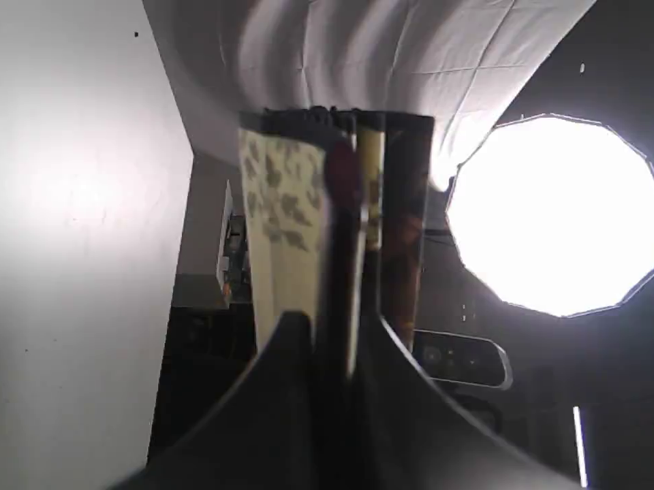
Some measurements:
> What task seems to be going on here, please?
Possibly gripping a thin, flat item
> Is the surface at <130, 33> in front of the surface at <617, 152>, as seen from the camera? Reply YES or NO.
YES
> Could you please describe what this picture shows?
A dark gripper reaches toward a few upright, flat items beside pale surfaces in a dim room, with a large, bright, many-sided light on the right.
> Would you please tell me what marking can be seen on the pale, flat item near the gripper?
It has a blotchy pattern of darker, greyish spots on its upper part.
